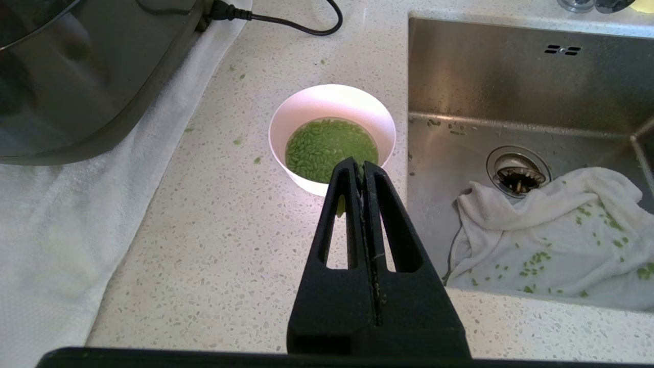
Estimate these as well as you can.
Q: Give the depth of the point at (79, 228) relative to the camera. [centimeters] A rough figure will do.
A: Its depth is about 32 cm.
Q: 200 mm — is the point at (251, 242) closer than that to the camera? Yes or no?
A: no
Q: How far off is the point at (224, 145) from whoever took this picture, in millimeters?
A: Somewhere near 382 mm.
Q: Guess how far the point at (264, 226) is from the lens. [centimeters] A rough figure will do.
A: Maybe 33 cm.
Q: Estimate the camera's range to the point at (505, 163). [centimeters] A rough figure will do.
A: Its depth is about 62 cm.
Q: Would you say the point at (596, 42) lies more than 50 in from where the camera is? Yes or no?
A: no
